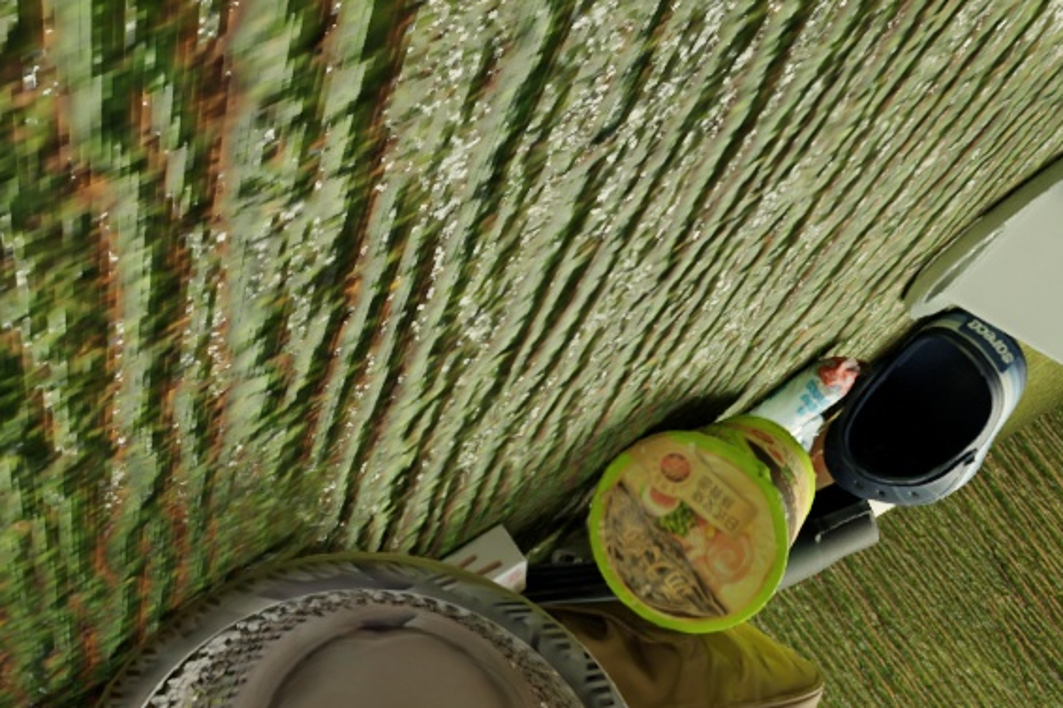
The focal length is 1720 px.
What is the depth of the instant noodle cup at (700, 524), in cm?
96.8
